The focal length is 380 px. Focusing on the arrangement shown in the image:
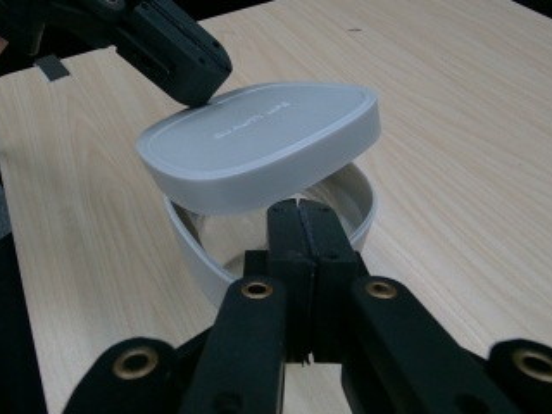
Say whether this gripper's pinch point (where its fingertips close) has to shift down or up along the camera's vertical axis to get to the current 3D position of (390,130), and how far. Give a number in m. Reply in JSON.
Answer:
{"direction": "up", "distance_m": 0.072}

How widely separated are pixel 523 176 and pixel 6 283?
16.51 inches

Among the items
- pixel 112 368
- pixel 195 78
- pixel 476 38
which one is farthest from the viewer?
pixel 476 38

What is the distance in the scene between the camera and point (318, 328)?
7.9 cm

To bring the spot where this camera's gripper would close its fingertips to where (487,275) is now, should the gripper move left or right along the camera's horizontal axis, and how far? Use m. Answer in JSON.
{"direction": "right", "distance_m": 0.129}

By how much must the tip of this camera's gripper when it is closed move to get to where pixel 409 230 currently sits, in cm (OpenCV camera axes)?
(8.6, 1.0, 14.8)

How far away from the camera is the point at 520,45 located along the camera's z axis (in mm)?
409

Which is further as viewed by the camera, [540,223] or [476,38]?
[476,38]

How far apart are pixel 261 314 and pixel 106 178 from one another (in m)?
0.26

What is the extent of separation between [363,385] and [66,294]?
21.8 centimetres

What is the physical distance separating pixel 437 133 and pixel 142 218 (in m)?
0.25

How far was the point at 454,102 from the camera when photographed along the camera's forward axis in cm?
34.7

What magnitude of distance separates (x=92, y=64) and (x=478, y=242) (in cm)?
38.8

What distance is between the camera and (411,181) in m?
0.29

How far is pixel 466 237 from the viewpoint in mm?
258

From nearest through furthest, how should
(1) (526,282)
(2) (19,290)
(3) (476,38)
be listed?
(1) (526,282) → (2) (19,290) → (3) (476,38)

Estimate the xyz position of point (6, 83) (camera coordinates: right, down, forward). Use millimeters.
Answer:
(-266, -122, 359)

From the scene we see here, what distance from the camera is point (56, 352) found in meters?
0.21

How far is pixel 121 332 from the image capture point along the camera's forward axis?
214mm

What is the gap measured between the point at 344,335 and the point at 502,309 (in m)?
0.20

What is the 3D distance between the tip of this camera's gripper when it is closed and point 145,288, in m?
0.15

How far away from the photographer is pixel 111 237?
10.00 inches

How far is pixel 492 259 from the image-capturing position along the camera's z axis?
0.25m

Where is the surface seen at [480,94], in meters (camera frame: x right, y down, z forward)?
(0.192, -0.106, 0.356)

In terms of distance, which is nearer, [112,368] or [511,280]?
[112,368]

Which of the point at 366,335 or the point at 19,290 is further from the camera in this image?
the point at 19,290

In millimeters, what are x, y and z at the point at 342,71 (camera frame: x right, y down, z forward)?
(66, -135, 375)
